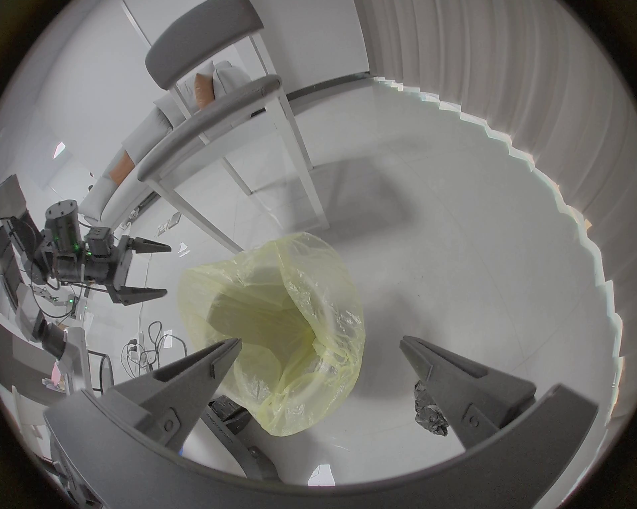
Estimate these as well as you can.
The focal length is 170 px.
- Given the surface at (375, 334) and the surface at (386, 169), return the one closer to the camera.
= surface at (375, 334)
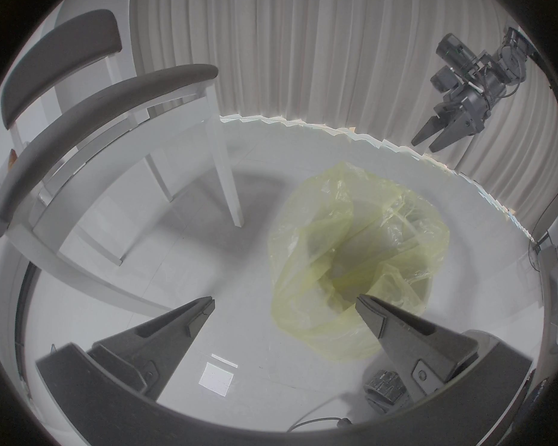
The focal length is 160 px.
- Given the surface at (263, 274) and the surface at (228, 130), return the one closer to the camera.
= surface at (263, 274)
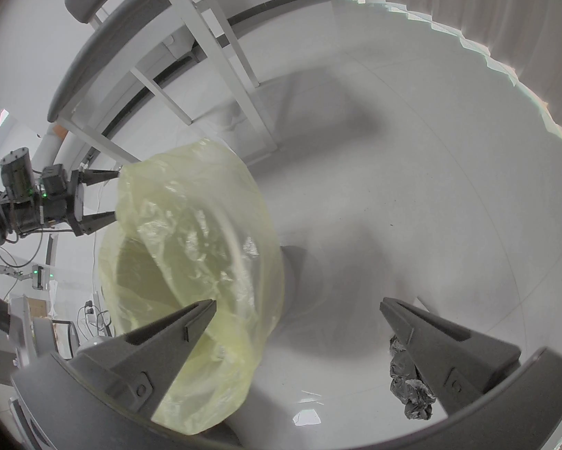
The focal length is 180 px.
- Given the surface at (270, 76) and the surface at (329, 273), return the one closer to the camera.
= surface at (329, 273)
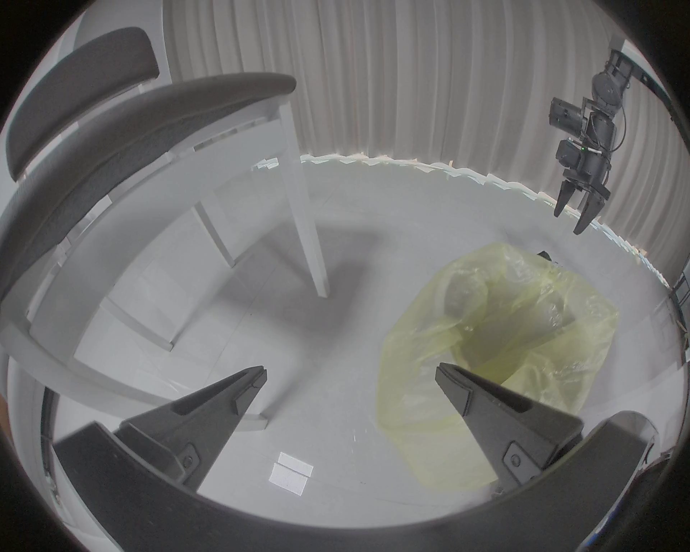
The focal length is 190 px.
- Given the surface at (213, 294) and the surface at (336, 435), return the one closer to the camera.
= surface at (336, 435)
